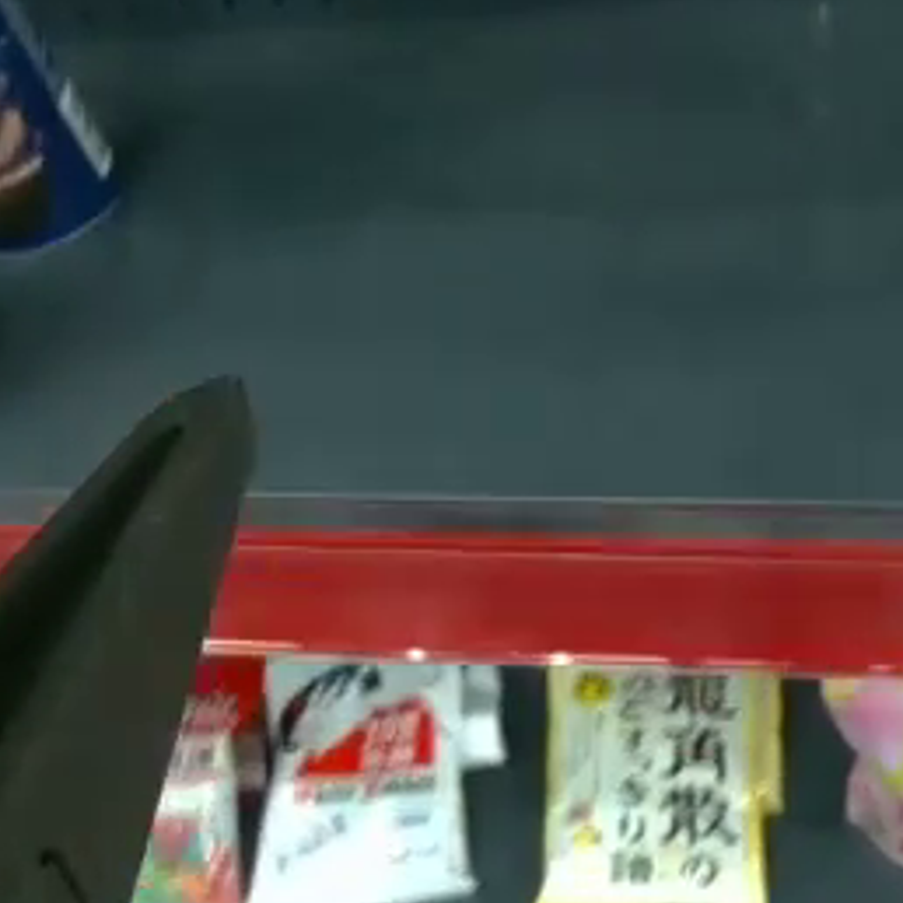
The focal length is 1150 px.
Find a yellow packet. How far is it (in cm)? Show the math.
Pixel: (652, 827)
Edge pixels: (549, 798), (759, 802)
Apparent size = √((759 − 549)² + (802 − 798)²) = 210 px
Real size ≈ 12.2 cm
Depth = focal length × real size ÷ apparent size = 1150 × 12.2 ÷ 210 = 66.8 cm
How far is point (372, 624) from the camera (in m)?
0.33
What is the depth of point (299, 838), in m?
0.67
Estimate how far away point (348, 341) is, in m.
0.37
